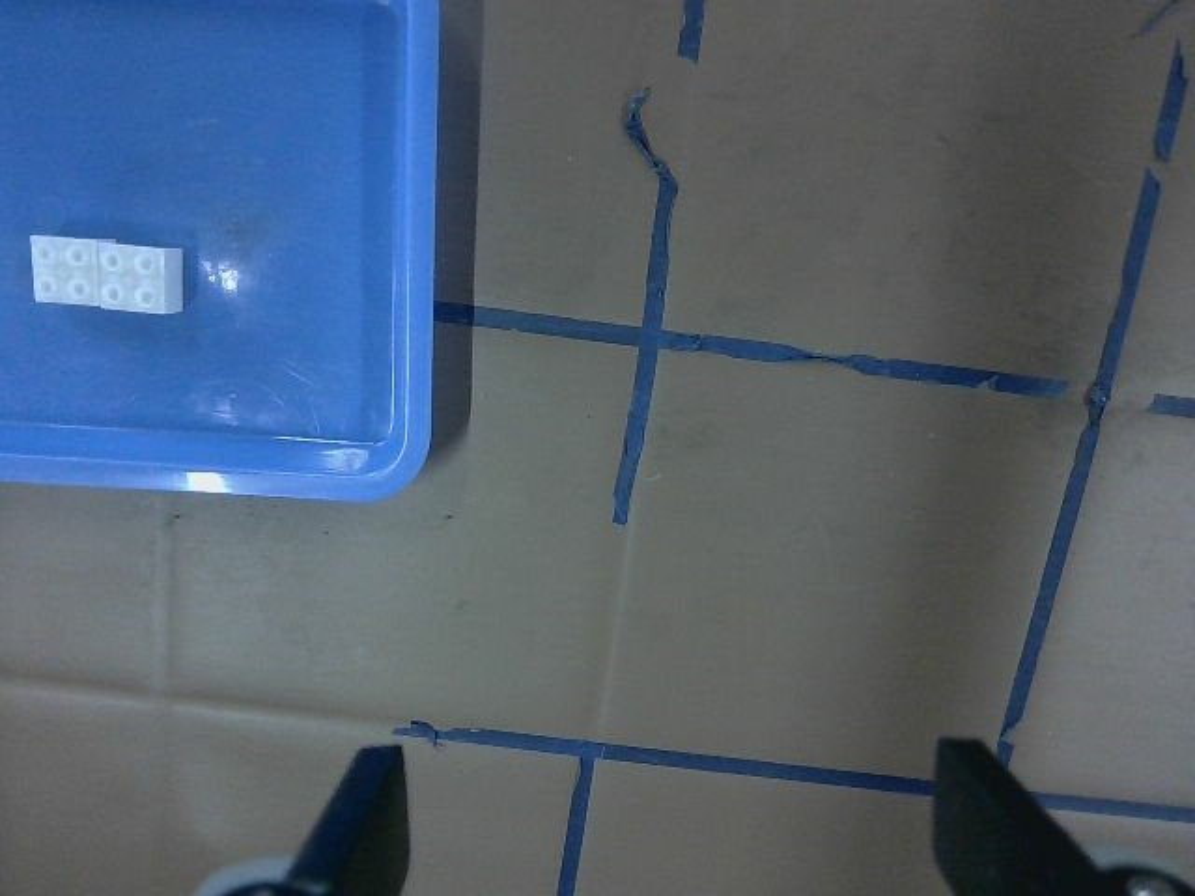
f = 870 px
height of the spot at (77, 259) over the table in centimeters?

Its height is 2.0cm.

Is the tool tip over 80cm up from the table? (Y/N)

N

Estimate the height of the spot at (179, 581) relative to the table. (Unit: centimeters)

Its height is 0.0cm.

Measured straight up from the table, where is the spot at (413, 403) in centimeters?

It's 3.0cm up.

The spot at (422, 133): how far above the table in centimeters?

Its height is 3.0cm.

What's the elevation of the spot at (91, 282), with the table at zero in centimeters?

It's 2.0cm up.

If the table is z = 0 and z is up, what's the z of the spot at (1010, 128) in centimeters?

It's 0.0cm up.

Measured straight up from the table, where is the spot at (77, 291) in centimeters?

It's 2.0cm up.

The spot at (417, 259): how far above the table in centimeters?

Its height is 3.0cm.

